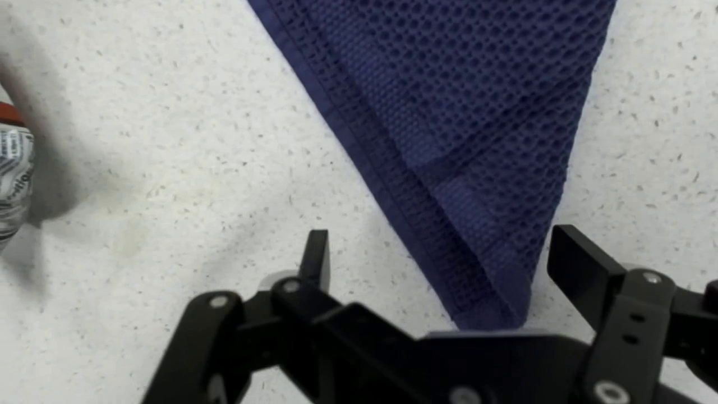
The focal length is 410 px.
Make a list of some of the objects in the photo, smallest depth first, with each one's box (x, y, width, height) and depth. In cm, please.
blue cloth towel: [248, 0, 367, 329], 16.8 cm
silver snack bag: [0, 123, 34, 128], 18.3 cm

